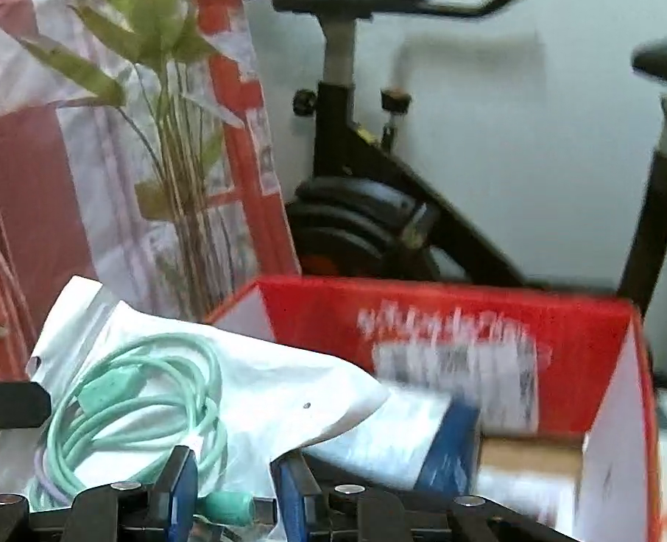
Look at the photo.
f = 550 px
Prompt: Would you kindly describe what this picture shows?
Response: A robot gripper is in front of a white bag and a coiled green cable, with an open red box holding packages beside them and a black exercise bike and plant-patterned fabric behind.

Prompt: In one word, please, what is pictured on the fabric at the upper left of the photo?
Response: Plant

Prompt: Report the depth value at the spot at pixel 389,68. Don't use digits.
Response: One hundred sixteen centimetres

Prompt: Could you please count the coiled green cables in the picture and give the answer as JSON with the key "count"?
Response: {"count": 1}

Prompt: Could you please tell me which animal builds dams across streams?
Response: Beavers build dams across streams.

